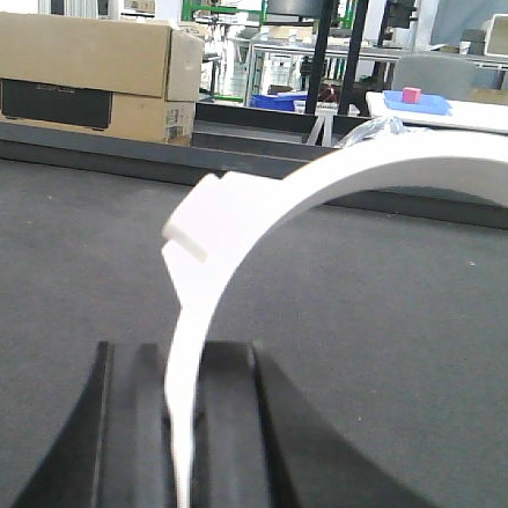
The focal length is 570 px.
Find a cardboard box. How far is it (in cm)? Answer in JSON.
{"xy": [48, 71], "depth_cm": 112.6}
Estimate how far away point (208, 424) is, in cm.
8.9
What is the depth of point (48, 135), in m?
1.14
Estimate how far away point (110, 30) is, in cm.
107.2
